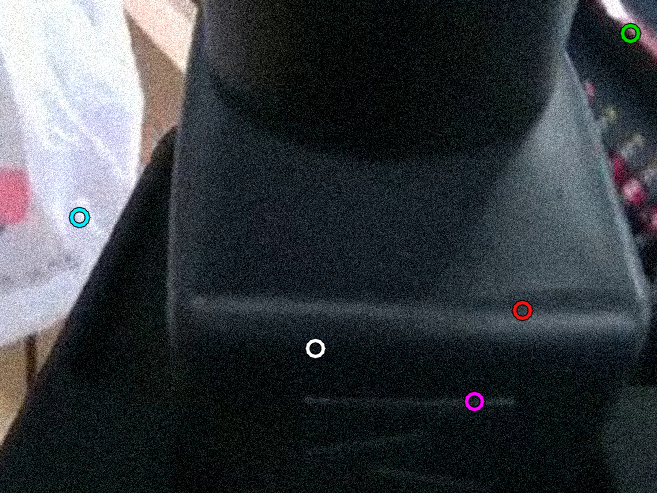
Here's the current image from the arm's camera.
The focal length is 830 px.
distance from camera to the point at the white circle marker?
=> 62 millimetres.
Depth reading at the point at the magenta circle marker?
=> 66 millimetres.
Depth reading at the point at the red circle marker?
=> 63 millimetres.
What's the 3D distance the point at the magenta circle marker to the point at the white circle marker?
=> 14 millimetres.
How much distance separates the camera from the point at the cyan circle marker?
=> 298 millimetres.
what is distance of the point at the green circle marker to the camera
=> 2094 millimetres.
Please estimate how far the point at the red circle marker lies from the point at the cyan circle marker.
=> 259 millimetres.
